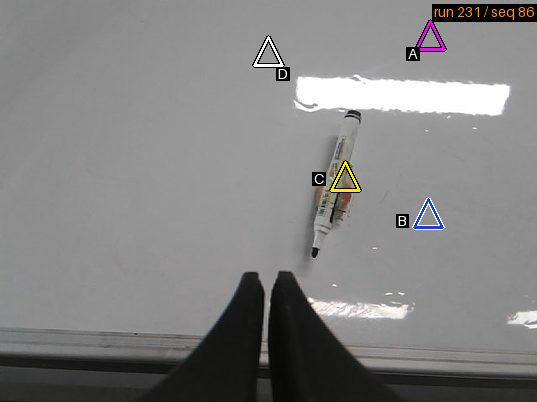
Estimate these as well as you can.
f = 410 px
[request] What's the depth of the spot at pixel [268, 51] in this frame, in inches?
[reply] Depth: 16.5 inches.
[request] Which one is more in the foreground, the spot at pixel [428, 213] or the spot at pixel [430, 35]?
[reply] Looks like the spot at pixel [428, 213].
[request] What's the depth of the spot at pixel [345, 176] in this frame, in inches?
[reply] It's about 14.0 inches away.
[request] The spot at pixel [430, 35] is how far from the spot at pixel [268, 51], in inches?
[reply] Just about 6.8 inches.
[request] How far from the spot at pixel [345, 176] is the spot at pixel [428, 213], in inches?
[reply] approx 3.3 inches
